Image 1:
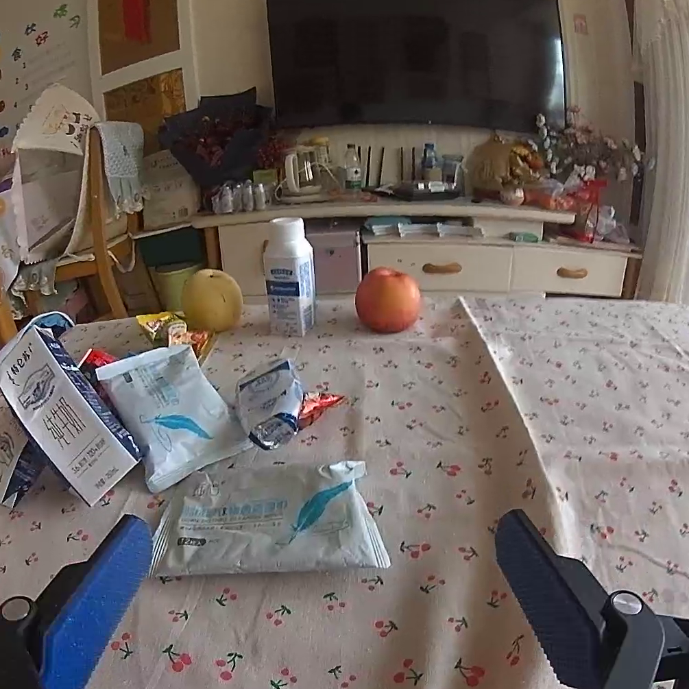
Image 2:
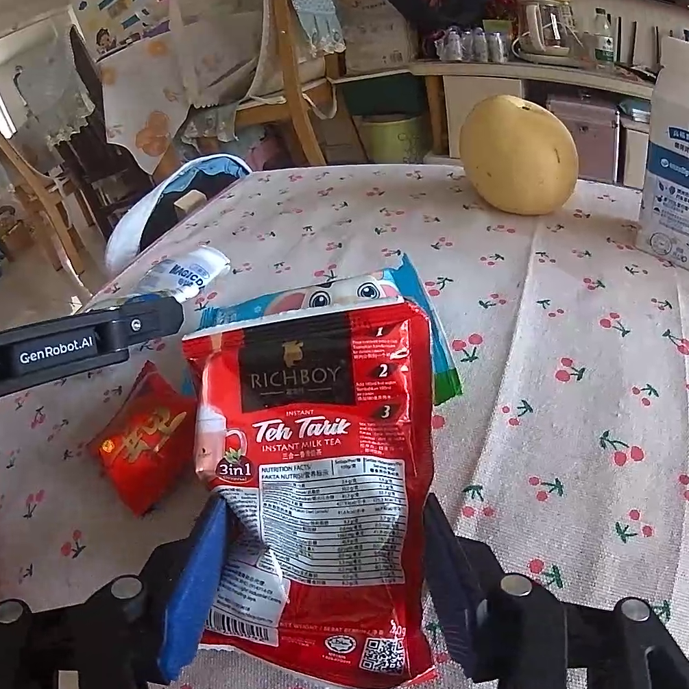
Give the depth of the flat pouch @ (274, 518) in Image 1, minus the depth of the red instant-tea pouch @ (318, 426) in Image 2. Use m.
0.129
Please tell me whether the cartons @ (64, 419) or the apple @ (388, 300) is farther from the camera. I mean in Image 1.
apple
